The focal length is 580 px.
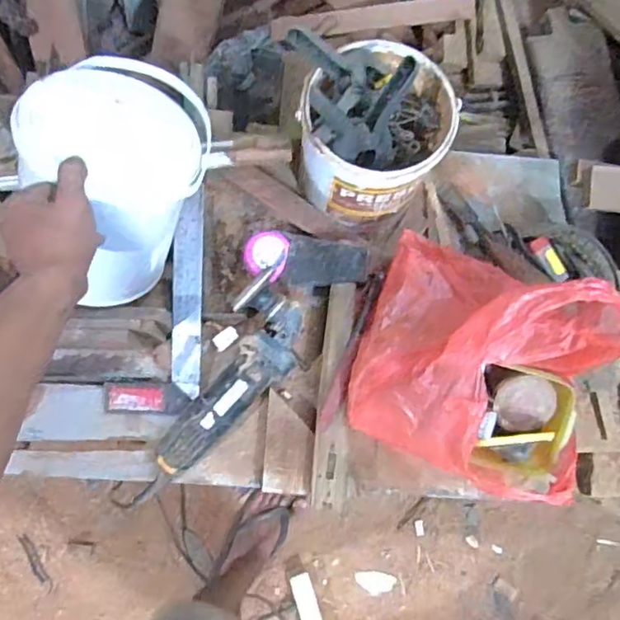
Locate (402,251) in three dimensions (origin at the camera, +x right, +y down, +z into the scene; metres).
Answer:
(0.117, -0.075, 0.733)

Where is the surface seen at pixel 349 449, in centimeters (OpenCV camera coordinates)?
(5.0, 17.6, 73.1)

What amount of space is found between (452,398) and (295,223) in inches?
13.52

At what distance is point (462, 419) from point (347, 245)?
27.8 cm

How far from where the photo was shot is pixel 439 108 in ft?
2.389

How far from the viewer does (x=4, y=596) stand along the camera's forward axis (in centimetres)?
120.5

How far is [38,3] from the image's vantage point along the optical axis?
3.498 feet

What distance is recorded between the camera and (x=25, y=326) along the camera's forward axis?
0.425 metres

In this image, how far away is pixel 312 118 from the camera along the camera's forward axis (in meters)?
0.660

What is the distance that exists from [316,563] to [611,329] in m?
0.903

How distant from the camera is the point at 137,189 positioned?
0.617 m

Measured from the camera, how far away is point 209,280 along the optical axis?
81.5cm

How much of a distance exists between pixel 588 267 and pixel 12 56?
1.152 meters

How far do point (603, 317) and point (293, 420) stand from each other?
38.6 cm

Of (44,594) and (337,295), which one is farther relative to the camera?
(44,594)

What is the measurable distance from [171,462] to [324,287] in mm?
304

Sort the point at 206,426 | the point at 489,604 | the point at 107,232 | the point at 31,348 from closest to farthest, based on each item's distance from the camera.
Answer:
1. the point at 31,348
2. the point at 107,232
3. the point at 206,426
4. the point at 489,604

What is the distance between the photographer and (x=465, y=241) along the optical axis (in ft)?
2.779

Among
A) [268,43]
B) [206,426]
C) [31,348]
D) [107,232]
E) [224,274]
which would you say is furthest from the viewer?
[268,43]

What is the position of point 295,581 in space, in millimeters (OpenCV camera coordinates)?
(-31, 585, 1247)

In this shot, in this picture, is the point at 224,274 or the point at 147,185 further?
the point at 224,274

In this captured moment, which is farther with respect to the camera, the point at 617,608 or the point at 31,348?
the point at 617,608

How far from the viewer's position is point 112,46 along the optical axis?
1.336 meters
